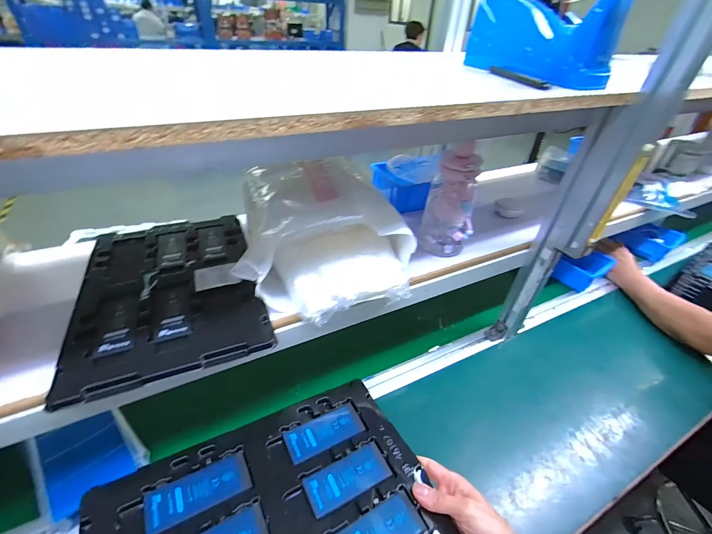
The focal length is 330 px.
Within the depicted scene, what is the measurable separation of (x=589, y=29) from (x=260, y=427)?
62.8cm

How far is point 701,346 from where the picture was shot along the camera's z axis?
0.782 meters

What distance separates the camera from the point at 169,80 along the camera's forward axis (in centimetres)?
51.2

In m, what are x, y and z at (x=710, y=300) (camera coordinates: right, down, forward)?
(0.916, 0.086, 0.860)

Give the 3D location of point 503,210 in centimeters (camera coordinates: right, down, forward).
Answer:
(30.4, -11.7, 68.6)

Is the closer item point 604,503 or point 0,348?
point 0,348

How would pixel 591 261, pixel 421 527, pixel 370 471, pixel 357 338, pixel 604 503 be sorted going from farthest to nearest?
pixel 591 261 > pixel 357 338 > pixel 604 503 > pixel 370 471 > pixel 421 527

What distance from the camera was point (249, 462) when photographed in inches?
15.18

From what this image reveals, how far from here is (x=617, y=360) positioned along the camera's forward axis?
779 millimetres

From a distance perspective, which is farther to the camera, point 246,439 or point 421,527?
point 246,439

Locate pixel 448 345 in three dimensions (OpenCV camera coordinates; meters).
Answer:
(0.200, 0.169, 0.718)

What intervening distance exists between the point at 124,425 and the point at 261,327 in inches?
11.27

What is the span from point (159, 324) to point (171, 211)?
0.788 metres

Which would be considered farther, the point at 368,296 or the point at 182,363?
the point at 368,296

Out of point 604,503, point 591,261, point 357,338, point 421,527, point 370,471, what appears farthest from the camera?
point 591,261

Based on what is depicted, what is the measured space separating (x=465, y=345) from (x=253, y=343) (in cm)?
48.8

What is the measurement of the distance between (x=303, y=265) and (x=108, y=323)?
25.0cm

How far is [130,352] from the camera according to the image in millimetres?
386

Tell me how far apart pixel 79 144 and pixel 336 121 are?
176mm

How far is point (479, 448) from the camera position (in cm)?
58.3

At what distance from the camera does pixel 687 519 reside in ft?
3.311

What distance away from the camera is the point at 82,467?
46.4cm

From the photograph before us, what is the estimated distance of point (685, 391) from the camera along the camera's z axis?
27.05 inches
